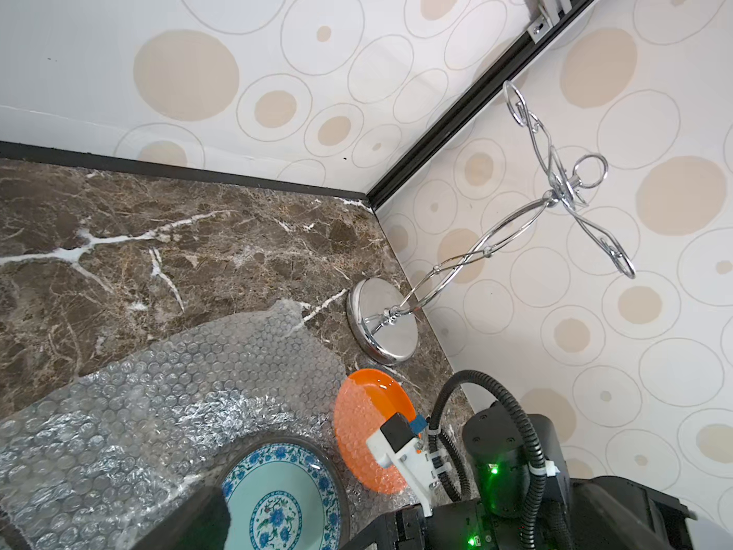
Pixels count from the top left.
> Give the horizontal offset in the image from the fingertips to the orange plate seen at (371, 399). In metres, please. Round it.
0.03 m to the left.
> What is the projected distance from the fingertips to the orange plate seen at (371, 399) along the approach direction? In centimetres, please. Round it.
It's 31 cm.
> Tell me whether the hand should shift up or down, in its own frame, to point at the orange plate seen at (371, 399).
It's down.
